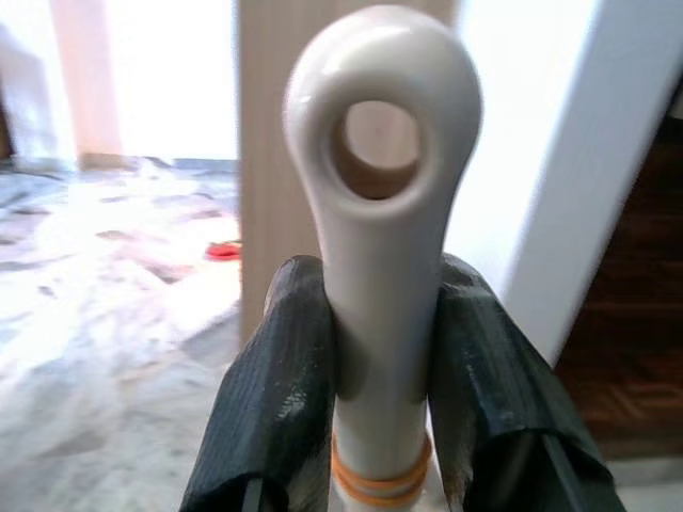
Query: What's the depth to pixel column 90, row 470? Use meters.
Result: 0.900
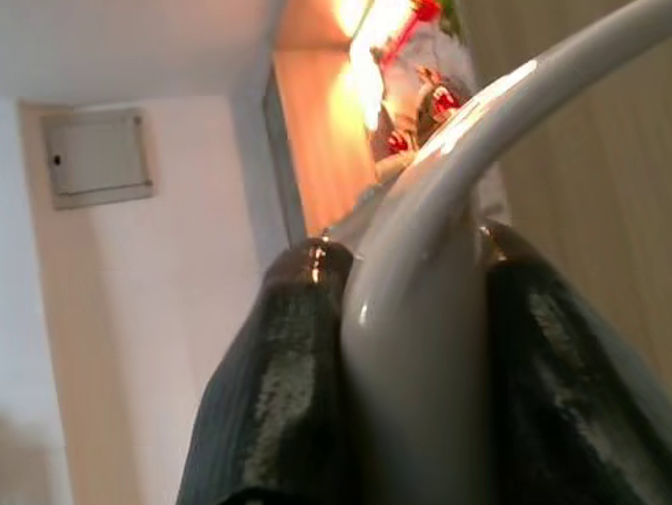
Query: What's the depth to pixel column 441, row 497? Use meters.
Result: 0.065
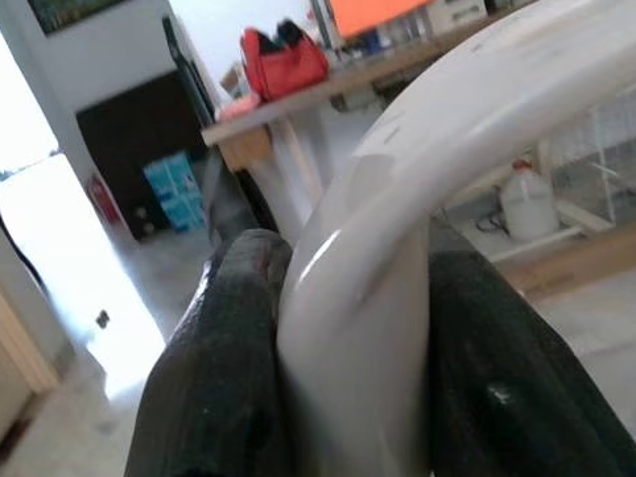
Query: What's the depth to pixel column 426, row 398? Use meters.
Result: 0.067
